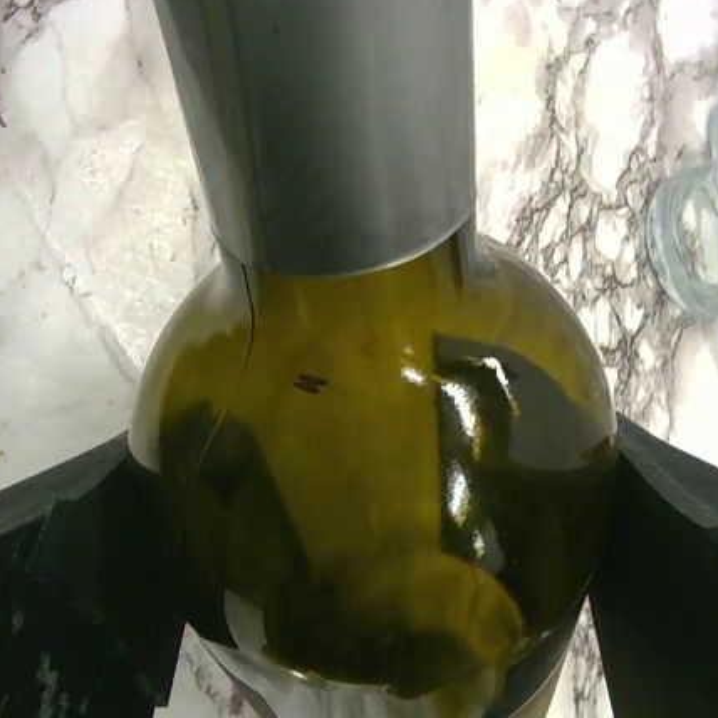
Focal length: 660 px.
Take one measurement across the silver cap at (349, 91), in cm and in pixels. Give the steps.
Actual size ≈ 2.6 cm
Edges: (179, 94), (471, 90)
Apparent size = √((471 - 179)² + (94 - 90)²) = 292 px
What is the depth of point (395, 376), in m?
0.073
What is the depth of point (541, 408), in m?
0.081
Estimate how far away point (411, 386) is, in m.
0.073
